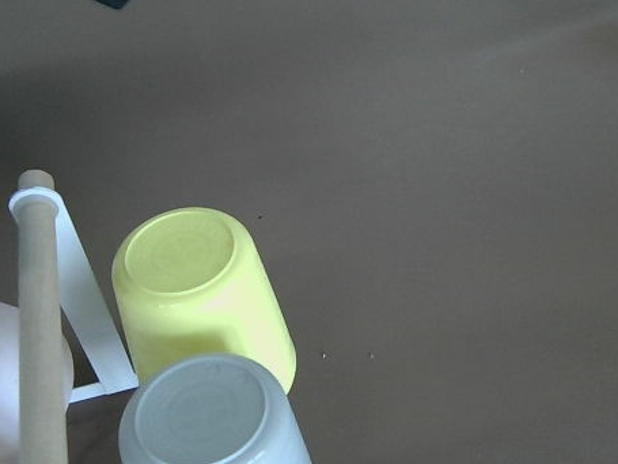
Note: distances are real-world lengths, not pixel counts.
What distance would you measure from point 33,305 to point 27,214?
43mm

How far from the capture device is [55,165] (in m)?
0.498

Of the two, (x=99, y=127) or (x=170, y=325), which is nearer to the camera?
(x=170, y=325)

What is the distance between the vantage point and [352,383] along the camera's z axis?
15.14 inches

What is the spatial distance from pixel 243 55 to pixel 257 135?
112 mm

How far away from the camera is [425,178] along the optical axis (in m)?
0.495

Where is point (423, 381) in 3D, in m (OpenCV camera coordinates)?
(0.070, 0.092, 0.386)

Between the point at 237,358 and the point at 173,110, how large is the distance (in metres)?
0.367

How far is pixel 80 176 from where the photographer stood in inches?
19.37

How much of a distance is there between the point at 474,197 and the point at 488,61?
174mm

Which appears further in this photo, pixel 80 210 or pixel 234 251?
pixel 80 210

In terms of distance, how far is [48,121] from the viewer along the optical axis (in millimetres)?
531

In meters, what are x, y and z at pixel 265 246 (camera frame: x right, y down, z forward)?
(-0.031, 0.011, 0.450)

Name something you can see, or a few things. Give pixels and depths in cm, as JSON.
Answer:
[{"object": "yellow cup", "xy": [190, 279], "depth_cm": 23.5}, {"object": "grey cup", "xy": [217, 457], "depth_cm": 19.1}]

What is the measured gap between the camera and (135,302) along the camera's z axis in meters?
0.231

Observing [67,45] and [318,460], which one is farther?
[67,45]

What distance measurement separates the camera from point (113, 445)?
356 mm

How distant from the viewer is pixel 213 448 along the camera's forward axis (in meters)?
0.193
